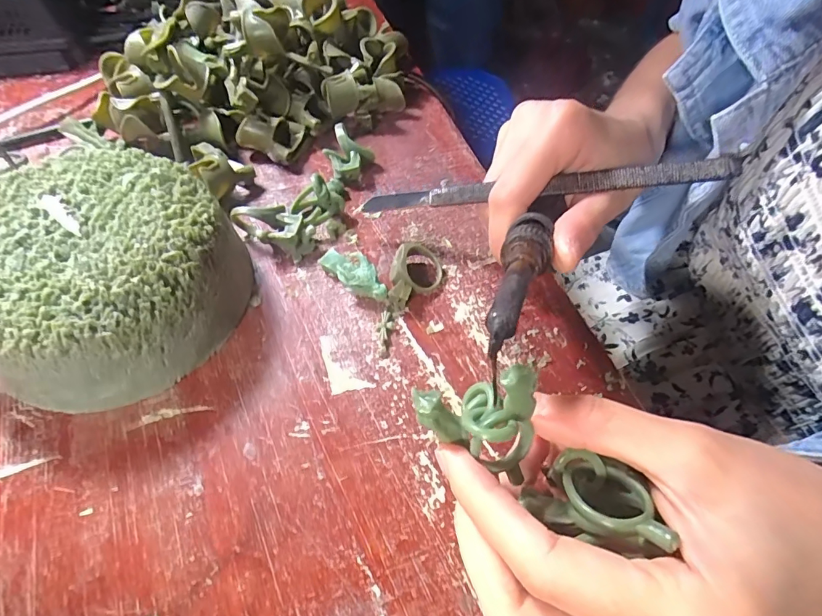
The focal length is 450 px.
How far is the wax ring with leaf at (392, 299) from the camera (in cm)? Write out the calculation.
Endpoints: (322, 256), (387, 354)
Physical size ≈ 5.7 cm
Size in the image = √((387 - 322)² + (354 - 256)²) = 118 px
Depth = focal length · physical size / size in the image = 450 · 5.7 / 118 = 21.7 cm
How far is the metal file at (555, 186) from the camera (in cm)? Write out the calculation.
Endpoints: (361, 205), (739, 167)
Physical size ≈ 17.3 cm
Size in the image = √((739 - 361)² + (205 - 167)²) = 380 px
Depth = focal length · physical size / size in the image = 450 · 17.3 / 380 = 20.5 cm
